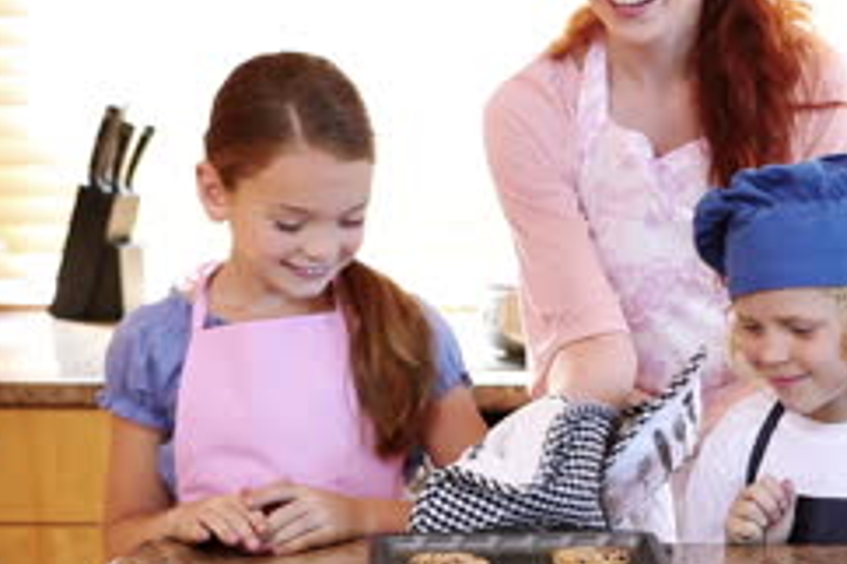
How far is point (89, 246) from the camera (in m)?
3.654
